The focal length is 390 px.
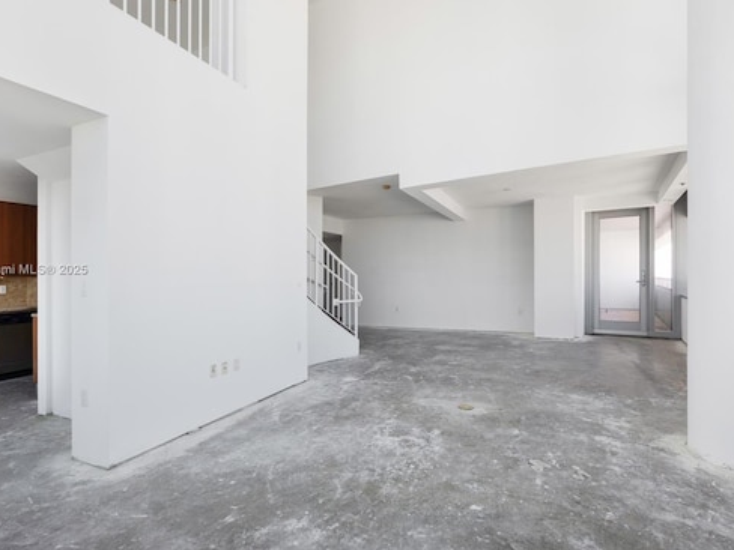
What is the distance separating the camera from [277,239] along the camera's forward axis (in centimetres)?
406

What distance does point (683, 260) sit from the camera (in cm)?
684

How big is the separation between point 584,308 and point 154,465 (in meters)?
7.50

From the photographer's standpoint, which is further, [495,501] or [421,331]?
[421,331]

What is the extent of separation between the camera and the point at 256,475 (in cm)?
240

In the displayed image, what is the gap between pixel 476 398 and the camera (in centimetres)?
377

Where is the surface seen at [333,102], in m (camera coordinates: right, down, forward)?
(-0.57, -2.95, 6.61)

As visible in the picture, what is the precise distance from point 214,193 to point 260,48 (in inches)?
66.9

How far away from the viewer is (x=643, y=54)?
4268 millimetres

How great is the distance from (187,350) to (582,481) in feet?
9.32

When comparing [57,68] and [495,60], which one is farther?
[495,60]

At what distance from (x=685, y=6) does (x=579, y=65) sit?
3.68 feet

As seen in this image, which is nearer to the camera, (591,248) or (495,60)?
(495,60)

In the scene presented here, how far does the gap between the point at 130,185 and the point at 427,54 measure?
4.85 meters

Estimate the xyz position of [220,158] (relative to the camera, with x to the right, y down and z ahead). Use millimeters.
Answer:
(-1254, -1004, 3349)

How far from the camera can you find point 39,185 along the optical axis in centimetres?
342

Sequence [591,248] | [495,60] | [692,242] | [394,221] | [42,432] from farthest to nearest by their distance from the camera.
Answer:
1. [394,221]
2. [591,248]
3. [495,60]
4. [42,432]
5. [692,242]

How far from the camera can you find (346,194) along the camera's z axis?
7244 millimetres

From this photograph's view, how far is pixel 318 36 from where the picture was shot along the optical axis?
6.90 metres

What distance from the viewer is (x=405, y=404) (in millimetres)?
3620

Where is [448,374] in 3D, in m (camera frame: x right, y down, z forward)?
(1.01, 1.22, 4.73)

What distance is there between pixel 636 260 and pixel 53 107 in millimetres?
8583

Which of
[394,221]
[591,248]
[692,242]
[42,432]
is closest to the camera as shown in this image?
[692,242]
